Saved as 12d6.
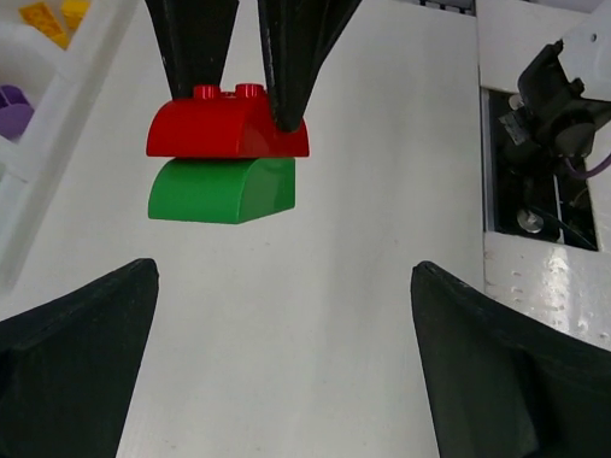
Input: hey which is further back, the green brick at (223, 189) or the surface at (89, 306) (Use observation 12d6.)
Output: The green brick at (223, 189)
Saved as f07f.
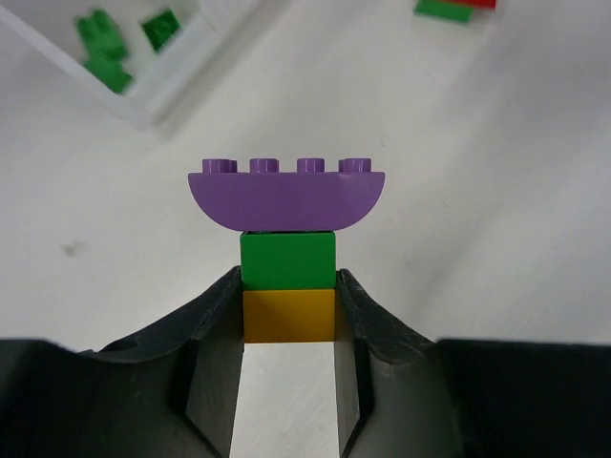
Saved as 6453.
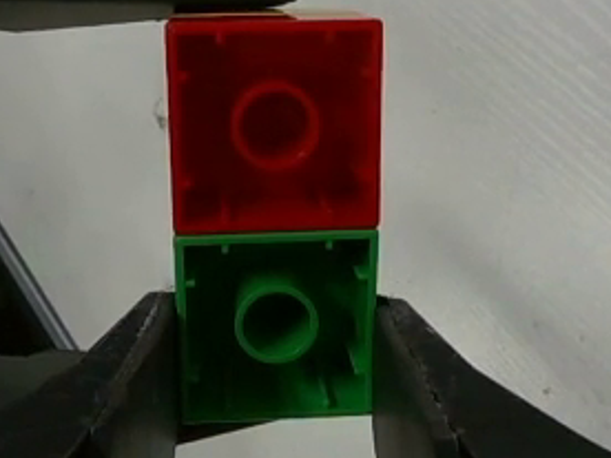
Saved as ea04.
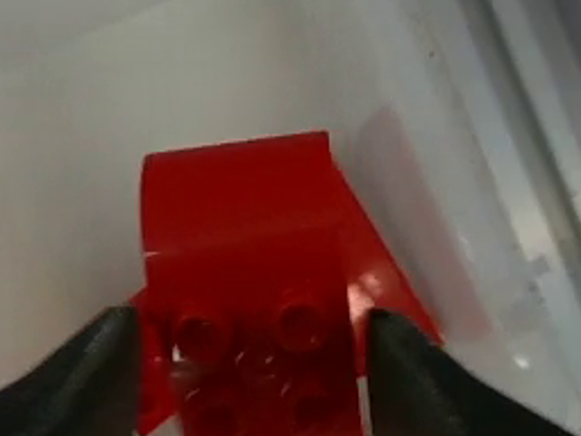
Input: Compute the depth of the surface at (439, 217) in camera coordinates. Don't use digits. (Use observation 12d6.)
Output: Twenty inches
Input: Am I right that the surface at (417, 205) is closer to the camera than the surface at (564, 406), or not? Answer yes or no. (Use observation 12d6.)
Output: No
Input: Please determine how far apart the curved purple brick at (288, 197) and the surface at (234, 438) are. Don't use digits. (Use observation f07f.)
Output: Eight inches
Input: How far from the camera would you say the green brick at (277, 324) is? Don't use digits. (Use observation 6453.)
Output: Six inches
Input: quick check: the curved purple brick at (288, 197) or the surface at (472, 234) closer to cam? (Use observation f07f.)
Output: The curved purple brick at (288, 197)
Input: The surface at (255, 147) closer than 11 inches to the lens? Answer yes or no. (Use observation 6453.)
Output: Yes
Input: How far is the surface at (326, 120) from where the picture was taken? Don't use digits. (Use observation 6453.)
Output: Five inches
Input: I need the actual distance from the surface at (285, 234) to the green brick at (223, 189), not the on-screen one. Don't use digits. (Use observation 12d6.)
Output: Thirteen inches
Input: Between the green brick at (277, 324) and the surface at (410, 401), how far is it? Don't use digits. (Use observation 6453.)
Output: Two inches
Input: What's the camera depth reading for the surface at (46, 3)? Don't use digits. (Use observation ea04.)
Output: Nine inches
